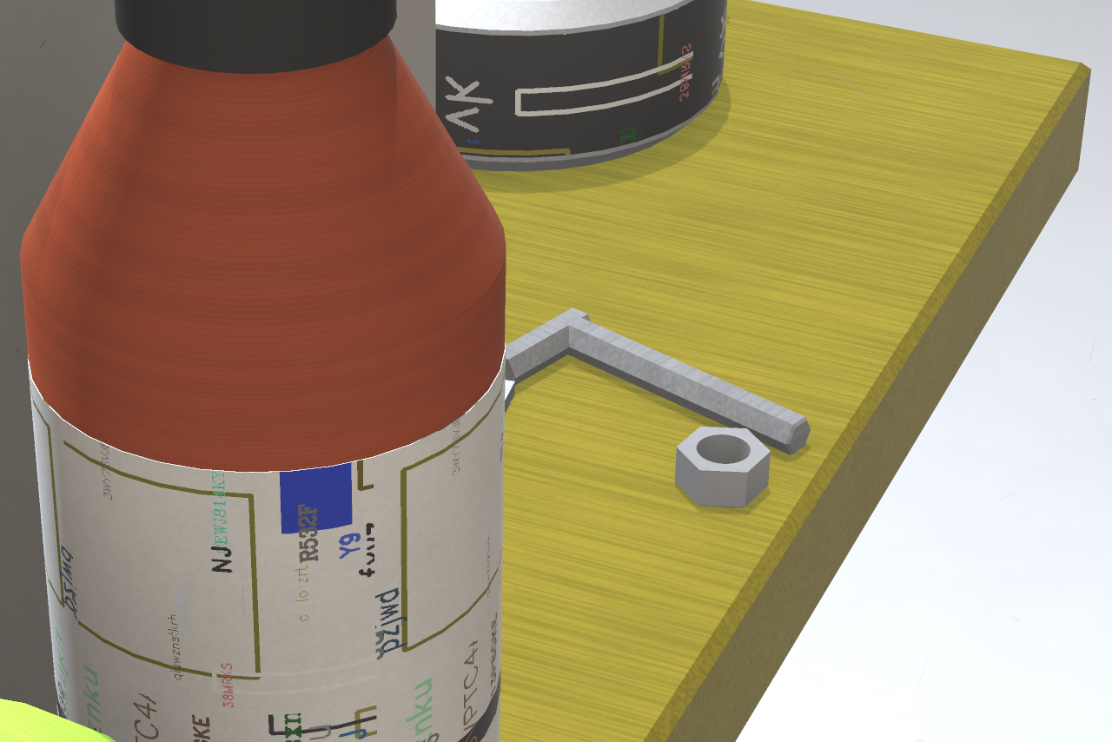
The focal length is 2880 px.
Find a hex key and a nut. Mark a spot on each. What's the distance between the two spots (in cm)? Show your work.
Hex key: pixel (654, 377), depth ≈ 47.6 cm
Nut: pixel (722, 467), depth ≈ 44.7 cm
Difference across the image ≈ 1.7 cm
Depth difference = 47.6 - 44.7 = 2.9 cm
Total distance = √(difference across the image² + depth difference²) = √(1.7² + 2.9²) = 3.4 cm
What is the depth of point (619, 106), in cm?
54.2
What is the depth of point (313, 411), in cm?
30.3
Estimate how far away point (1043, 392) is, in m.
1.651
